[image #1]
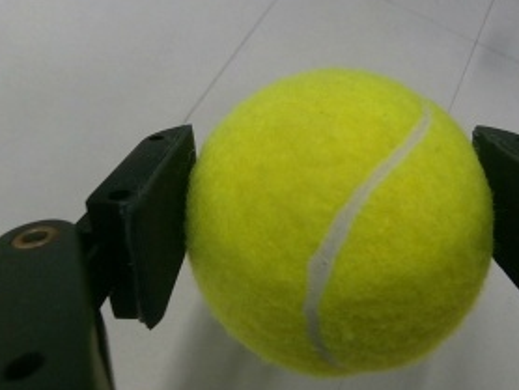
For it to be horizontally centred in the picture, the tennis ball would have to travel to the left.
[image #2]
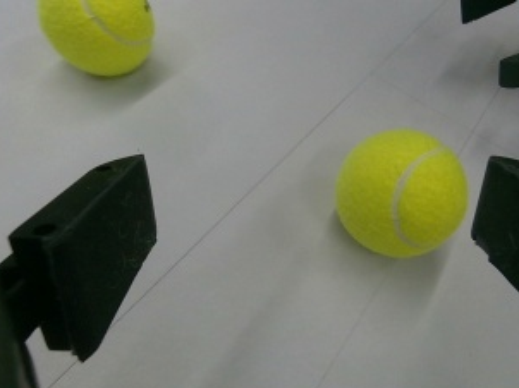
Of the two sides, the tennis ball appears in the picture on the right.
